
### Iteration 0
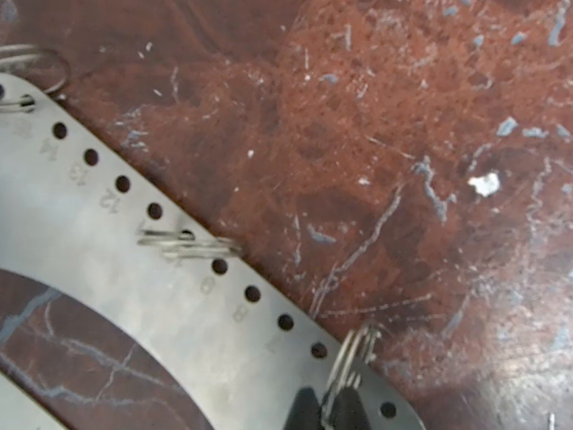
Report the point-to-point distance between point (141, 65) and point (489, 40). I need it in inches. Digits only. 3.2
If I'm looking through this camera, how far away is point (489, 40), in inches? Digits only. 3.7
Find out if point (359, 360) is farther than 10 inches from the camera No

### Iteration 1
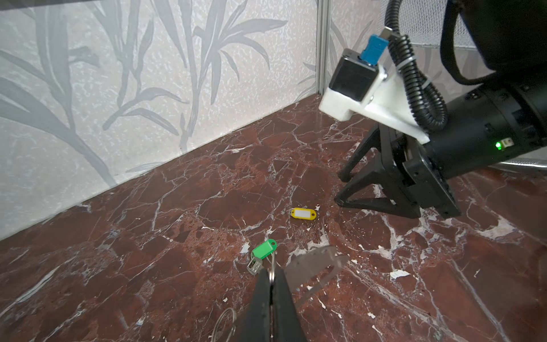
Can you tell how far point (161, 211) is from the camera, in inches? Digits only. 16.8
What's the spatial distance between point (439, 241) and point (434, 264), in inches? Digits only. 1.8
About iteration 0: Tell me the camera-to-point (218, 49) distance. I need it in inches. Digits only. 4.2
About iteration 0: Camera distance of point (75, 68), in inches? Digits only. 4.5
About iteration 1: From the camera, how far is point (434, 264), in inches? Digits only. 11.4
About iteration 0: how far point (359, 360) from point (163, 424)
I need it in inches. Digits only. 2.1
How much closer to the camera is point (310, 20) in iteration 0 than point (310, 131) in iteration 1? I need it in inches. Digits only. 19.4
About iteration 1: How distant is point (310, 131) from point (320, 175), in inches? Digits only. 7.3
